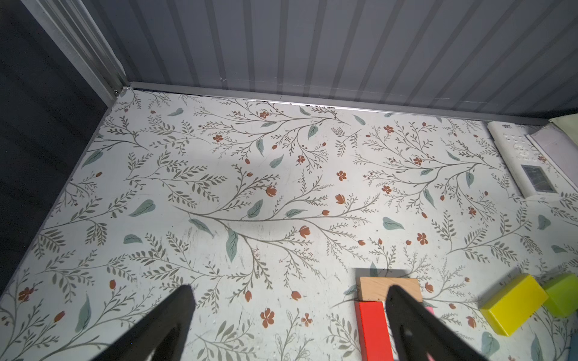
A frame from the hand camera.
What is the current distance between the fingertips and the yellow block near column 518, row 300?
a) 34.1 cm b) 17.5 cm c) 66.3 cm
a) 34.1 cm

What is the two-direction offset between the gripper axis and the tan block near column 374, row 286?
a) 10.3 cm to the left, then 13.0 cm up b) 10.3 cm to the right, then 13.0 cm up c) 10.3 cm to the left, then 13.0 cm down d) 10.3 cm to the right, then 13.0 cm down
d) 10.3 cm to the right, then 13.0 cm down

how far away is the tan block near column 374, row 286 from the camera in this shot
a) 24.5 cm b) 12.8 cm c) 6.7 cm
a) 24.5 cm

